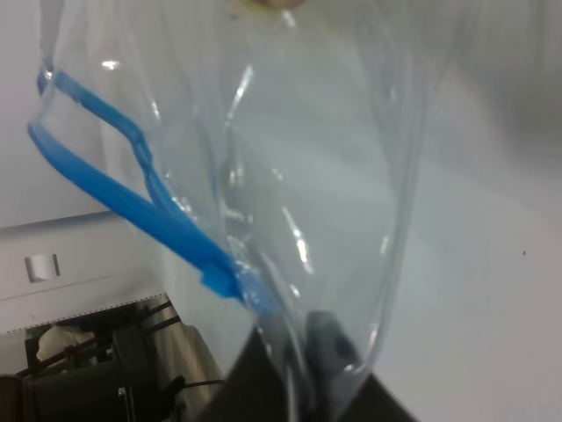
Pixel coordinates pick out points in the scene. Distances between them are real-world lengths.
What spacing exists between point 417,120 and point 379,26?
0.034m

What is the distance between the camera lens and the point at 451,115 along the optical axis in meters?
0.154

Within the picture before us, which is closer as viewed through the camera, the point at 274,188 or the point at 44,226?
the point at 274,188

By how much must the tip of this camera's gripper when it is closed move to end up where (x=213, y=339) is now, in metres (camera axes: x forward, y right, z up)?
(0.325, -0.060, -0.076)

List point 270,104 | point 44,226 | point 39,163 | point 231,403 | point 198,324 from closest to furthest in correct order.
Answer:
point 231,403, point 270,104, point 198,324, point 39,163, point 44,226

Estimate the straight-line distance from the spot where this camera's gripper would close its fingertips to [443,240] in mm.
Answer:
71

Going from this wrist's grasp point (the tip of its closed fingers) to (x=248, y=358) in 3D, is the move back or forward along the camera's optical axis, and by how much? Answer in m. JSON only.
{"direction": "back", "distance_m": 0.026}

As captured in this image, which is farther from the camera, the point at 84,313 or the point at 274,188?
the point at 84,313

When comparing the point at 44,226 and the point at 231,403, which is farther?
the point at 44,226

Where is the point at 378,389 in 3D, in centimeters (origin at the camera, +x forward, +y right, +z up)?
(8.6, 1.5, -2.8)

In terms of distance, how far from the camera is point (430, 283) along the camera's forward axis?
7.02 inches

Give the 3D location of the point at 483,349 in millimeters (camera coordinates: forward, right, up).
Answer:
(164, 61, -42)

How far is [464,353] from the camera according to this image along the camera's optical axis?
0.562ft

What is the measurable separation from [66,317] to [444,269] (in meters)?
1.476

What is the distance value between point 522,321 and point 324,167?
10.1cm

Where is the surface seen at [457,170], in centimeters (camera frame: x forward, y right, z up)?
(15.6, 5.1, 1.2)

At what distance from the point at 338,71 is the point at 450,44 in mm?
57

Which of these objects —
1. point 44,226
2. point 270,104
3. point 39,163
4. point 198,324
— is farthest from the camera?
point 44,226

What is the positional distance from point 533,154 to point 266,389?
90 millimetres

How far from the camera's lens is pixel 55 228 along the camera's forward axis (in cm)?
133.6

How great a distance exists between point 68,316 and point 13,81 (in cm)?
87.3

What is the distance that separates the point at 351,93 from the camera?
0.195 meters

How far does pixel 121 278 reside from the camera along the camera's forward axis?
1.484m

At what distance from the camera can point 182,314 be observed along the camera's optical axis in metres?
0.533

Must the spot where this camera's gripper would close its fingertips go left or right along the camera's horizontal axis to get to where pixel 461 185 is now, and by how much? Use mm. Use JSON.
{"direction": "right", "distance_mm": 49}

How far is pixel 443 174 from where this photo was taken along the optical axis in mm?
162

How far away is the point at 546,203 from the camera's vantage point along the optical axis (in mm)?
132
